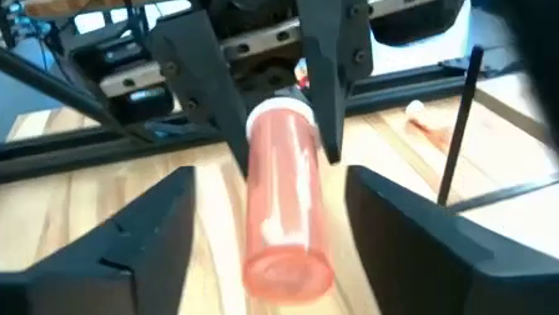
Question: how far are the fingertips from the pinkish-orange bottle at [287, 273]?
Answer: approximately 1.0 inches

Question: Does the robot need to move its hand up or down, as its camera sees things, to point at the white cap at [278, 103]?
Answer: up

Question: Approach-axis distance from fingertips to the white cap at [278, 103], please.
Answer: approximately 1.4 inches

